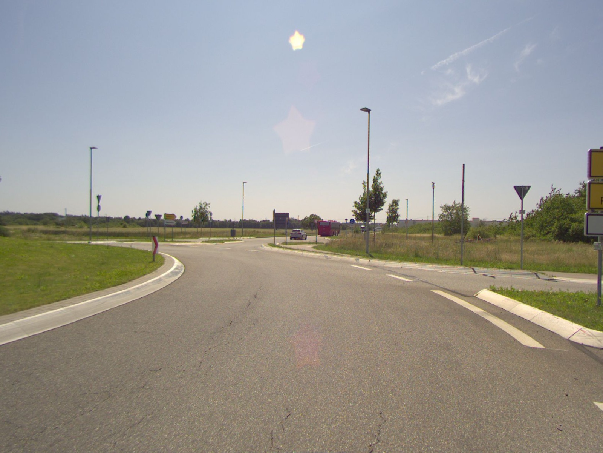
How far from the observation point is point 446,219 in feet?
251

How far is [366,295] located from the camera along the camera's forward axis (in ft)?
25.5

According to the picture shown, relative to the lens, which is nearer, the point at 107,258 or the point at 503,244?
the point at 107,258

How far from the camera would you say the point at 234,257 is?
50.6ft

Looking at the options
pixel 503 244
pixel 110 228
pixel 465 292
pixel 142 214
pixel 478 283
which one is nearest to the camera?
pixel 465 292

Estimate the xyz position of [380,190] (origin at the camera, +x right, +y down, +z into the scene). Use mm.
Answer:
(5594, -2460, 26005)

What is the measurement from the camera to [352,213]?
3549 cm

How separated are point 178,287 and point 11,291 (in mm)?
2853

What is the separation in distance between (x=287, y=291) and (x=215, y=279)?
235 centimetres

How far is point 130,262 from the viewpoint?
1039cm

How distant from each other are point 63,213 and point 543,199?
64.8 meters

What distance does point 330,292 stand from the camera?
8.03m

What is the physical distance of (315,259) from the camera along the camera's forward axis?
15.7 metres

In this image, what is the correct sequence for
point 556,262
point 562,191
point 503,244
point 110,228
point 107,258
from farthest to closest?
point 110,228 > point 562,191 > point 503,244 > point 556,262 > point 107,258

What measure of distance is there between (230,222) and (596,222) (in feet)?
117

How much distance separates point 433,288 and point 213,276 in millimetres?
5648

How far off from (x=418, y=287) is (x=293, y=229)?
136 ft

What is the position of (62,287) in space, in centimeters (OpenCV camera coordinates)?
(-419, 104, 667)

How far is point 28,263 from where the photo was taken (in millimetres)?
8549

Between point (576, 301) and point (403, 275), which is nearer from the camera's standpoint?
point (576, 301)

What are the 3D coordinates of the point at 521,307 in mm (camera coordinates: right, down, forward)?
(3868, 1370, 6376)

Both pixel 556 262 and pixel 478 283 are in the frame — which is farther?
pixel 556 262

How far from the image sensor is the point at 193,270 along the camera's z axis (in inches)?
426
